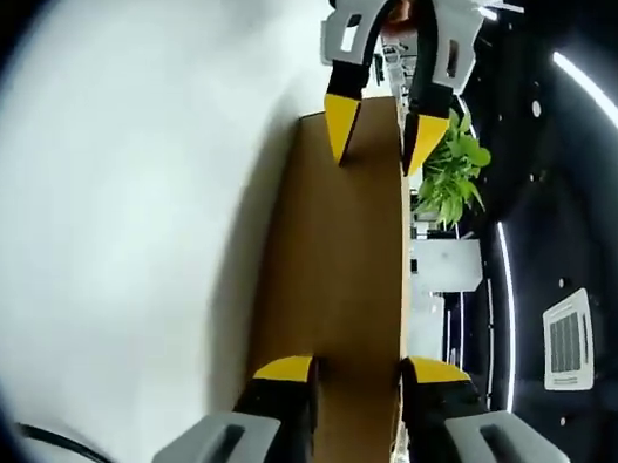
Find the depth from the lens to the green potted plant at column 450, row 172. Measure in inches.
It's roughly 23.7 in from the lens.
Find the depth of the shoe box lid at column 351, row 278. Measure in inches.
It's roughly 4.7 in from the lens.
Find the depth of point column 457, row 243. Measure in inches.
It's roughly 191.1 in from the lens.
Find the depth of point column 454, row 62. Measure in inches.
It's roughly 4.5 in from the lens.
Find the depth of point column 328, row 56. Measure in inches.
It's roughly 4.8 in from the lens.
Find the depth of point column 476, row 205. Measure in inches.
It's roughly 171.3 in from the lens.
